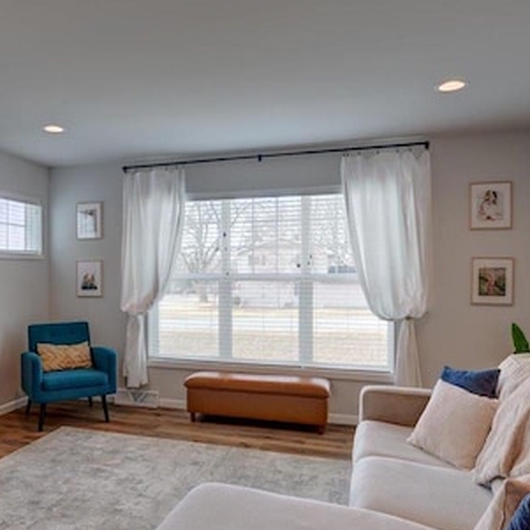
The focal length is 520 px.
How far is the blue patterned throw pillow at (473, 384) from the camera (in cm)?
279.9
